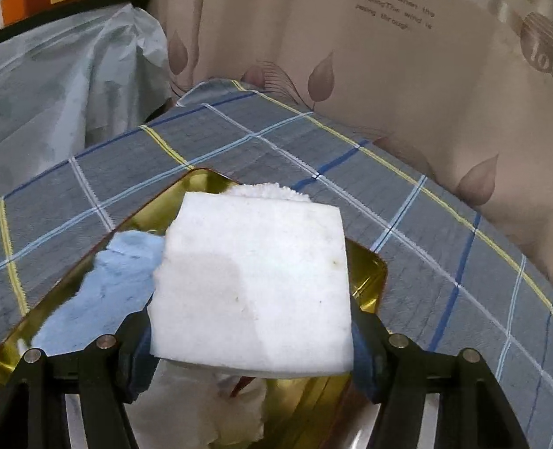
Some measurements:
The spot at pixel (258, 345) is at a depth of 8 centimeters.
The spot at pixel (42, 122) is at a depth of 46 centimeters.
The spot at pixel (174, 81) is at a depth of 47 centimeters.
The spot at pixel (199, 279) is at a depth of 9 centimeters.
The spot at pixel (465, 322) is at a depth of 22 centimeters.
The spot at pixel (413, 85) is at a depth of 31 centimeters.
